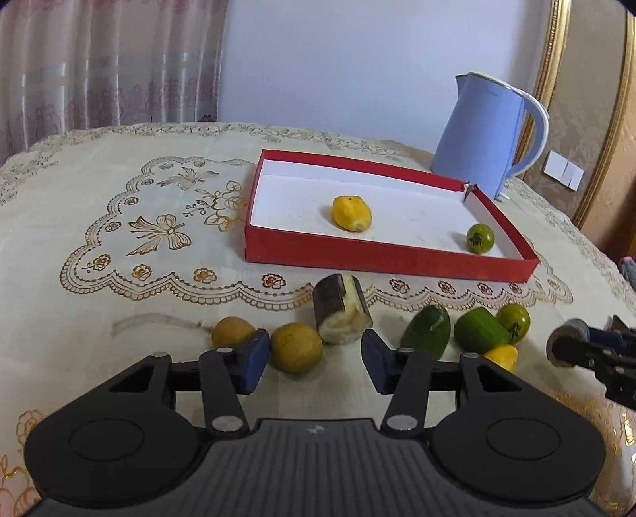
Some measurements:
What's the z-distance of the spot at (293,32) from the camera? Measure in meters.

0.935

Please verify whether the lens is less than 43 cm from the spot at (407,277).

Yes

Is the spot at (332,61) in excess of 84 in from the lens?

No

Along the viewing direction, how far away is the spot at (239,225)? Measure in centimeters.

27.5

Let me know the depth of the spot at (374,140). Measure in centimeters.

65.0

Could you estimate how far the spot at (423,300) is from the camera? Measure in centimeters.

23.9

